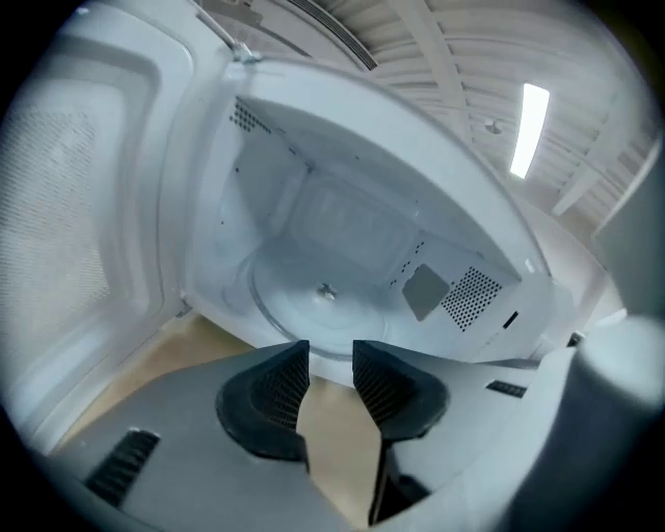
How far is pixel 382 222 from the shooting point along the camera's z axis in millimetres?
329

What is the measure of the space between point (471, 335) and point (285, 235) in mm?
356

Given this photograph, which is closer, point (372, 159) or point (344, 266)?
point (372, 159)

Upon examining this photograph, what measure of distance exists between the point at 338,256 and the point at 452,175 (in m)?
0.260

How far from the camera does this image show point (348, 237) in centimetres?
33.6

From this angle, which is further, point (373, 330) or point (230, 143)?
point (373, 330)

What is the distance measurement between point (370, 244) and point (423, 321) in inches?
7.65

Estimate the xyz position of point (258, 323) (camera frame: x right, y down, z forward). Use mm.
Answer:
(-84, 66, 162)

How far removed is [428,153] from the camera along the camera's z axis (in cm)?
8.9

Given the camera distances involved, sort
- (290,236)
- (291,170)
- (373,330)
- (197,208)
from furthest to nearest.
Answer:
(290,236), (291,170), (373,330), (197,208)

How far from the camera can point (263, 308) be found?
6.58 inches

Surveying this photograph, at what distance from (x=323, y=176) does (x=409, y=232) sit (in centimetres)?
22.3

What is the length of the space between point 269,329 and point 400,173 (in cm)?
20.3

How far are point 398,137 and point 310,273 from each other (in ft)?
0.773

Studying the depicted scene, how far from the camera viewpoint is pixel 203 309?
0.508 ft

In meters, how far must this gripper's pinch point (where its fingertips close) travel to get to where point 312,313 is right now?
0.104

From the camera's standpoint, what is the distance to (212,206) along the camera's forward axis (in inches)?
5.28

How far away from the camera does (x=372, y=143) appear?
9.4 cm

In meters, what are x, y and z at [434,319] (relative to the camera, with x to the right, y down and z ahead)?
(0.134, 0.071, 0.178)

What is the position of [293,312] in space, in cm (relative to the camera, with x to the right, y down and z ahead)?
(-4.9, 5.9, 19.1)

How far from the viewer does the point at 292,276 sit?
0.254 metres

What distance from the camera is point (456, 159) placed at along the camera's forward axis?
8.7 cm

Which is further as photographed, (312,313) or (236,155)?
(312,313)

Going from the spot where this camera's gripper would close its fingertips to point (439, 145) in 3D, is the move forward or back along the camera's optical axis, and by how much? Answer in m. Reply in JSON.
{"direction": "back", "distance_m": 0.025}

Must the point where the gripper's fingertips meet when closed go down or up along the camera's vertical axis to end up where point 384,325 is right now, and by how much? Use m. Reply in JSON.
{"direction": "down", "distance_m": 0.046}

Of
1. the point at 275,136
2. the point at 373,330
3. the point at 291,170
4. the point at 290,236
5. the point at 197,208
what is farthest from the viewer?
the point at 290,236

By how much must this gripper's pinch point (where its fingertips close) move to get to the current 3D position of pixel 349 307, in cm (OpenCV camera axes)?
(2.0, 1.5, 14.1)
